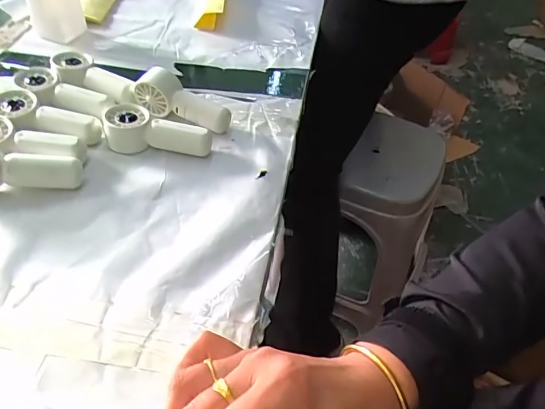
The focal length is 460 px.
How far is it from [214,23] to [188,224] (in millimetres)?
406

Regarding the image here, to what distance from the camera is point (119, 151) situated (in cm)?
48.1

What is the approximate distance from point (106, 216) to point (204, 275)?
0.11 m

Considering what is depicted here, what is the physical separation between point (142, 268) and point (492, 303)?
0.877 ft

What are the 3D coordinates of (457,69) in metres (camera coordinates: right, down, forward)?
(0.875, -0.639, 2.158)

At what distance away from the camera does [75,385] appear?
0.31m

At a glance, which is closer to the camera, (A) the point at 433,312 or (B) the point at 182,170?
(A) the point at 433,312

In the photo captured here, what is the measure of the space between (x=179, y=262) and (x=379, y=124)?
742 mm

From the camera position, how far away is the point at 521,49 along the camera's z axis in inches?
88.15

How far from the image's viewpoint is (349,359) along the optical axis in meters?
0.30

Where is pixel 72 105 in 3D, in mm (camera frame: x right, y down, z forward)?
(-217, -107, 495)

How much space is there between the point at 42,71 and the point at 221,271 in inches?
13.20

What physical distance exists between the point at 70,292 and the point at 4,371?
7.0 centimetres

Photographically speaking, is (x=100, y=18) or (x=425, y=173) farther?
(x=425, y=173)

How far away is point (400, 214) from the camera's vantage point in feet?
2.88

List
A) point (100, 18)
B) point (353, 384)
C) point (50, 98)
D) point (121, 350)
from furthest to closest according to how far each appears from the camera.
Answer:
point (100, 18) → point (50, 98) → point (121, 350) → point (353, 384)

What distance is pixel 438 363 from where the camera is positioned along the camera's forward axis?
0.958 feet

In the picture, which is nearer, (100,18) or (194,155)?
(194,155)

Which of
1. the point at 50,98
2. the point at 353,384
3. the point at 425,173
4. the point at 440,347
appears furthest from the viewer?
the point at 425,173

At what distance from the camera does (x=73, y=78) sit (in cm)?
52.9

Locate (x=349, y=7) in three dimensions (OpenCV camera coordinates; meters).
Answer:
(0.114, -0.292, 0.676)

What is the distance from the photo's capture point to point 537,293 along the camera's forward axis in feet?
1.07

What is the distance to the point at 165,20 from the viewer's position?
710 millimetres
